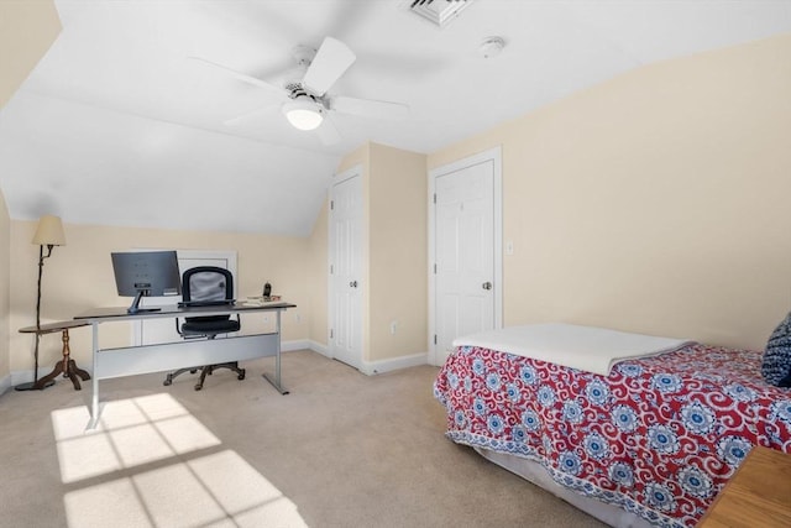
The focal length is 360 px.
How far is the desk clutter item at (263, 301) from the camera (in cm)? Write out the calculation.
Endpoints: (239, 302), (281, 298)
True size ≈ 38.9 cm
Apparent size = √((281 - 239)² + (302 - 298)²) = 42 px
Depth = focal length × true size / apparent size = 360 × 38.9 / 42 = 333.4 cm
